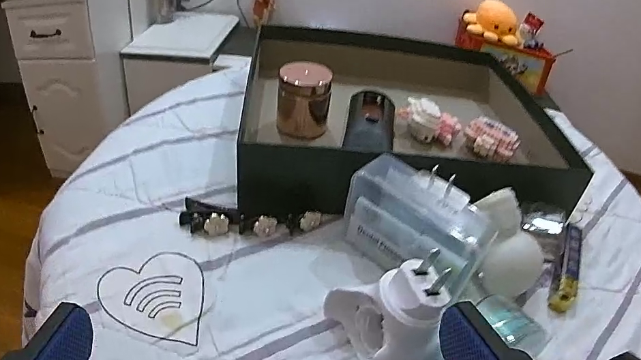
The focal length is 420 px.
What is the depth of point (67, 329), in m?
0.092
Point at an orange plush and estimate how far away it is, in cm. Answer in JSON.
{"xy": [497, 18], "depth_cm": 111.3}
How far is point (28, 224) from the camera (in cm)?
122.2
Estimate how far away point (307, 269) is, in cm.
25.2
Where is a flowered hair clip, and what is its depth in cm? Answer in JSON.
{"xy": [251, 223], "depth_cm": 27.3}
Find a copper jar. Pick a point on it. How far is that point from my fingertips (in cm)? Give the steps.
Where the fingertips would meet: pixel (261, 294), depth ≈ 13.1 cm
Copper jar: pixel (305, 98), depth ≈ 33.9 cm
Forward = object depth − fingertip depth = 33.9 − 13.1 = 20.8 cm
Right of the fingertips ≈ 3.5 cm
Down from the fingertips ≈ -10.5 cm
Distance = √(forward² + right² + down²) = √(20.8² + 3.5² + (-10.5)²) = 23.6 cm
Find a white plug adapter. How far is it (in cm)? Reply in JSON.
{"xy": [412, 305], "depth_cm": 17.9}
